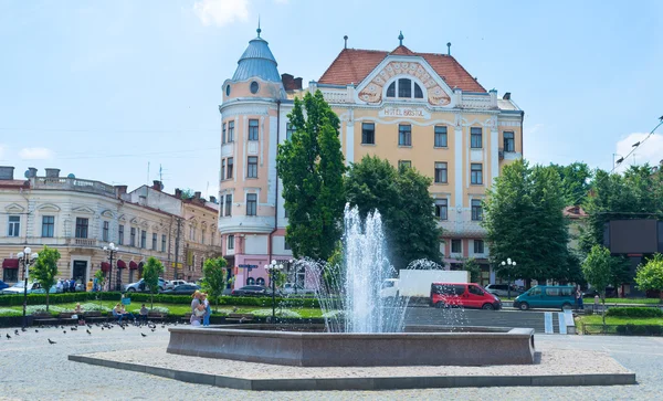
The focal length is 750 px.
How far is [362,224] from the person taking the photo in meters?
49.2

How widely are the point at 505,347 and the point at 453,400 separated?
12.9 ft

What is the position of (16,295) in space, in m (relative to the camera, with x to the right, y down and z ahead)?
(-15.79, 4.76, 37.28)

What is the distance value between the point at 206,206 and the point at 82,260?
26255 mm

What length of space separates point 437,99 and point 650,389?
44.3 m

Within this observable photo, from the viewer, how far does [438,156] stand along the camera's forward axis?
185 ft

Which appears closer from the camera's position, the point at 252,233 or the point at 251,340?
the point at 251,340

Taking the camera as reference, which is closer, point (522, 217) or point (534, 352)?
point (534, 352)

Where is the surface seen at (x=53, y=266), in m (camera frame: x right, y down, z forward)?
(-13.71, 3.27, 36.75)

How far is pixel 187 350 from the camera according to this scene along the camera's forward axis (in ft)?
54.4

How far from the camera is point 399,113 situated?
5566 cm

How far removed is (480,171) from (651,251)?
17.3m

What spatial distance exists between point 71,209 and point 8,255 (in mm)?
5511

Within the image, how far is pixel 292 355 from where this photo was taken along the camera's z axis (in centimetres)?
1426

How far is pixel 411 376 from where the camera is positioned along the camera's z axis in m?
13.0

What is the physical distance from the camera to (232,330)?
15.7 meters

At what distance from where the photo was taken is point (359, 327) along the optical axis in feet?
68.1

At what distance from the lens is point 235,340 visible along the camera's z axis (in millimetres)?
15492

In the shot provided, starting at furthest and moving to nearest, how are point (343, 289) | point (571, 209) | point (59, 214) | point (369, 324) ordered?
point (571, 209), point (59, 214), point (343, 289), point (369, 324)

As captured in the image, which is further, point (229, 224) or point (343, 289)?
point (229, 224)

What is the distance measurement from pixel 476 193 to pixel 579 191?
27375 millimetres

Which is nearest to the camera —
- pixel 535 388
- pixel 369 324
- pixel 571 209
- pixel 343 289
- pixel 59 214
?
pixel 535 388

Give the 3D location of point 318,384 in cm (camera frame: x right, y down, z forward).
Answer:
(-22, 313, 1262)
